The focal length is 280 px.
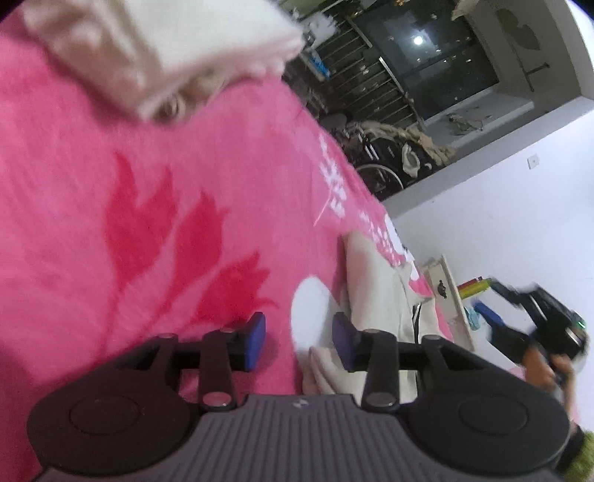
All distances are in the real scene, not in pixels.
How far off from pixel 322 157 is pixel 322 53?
2.852m

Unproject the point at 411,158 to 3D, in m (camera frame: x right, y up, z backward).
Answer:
(0.808, 0.691, -1.791)

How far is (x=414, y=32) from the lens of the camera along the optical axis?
2157 mm

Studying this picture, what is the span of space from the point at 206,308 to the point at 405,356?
10.3cm

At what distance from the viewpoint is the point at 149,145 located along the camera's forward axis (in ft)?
0.484

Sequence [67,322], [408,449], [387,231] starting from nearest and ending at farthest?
1. [408,449]
2. [67,322]
3. [387,231]

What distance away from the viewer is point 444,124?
8.136 feet

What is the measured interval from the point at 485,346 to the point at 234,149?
1.872 meters

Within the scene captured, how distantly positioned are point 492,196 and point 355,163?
3.457ft

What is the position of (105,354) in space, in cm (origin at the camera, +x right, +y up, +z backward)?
(-7.6, -3.9, -8.4)

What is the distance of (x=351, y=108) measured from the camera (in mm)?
2767

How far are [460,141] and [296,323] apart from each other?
2.659 m

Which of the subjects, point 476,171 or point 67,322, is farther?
point 476,171

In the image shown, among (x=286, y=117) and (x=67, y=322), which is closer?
(x=67, y=322)

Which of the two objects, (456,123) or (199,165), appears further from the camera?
(456,123)

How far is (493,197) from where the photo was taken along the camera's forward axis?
1423mm

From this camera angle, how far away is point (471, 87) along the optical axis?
7.720 feet

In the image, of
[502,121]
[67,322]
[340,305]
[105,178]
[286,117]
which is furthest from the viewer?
[502,121]

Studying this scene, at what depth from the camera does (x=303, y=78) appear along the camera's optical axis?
1.830 metres

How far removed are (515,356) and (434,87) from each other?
10.786ft

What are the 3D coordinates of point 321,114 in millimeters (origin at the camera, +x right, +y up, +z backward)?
(191, 1219, -2180)

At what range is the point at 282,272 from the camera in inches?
8.87

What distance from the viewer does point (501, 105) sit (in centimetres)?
200.2
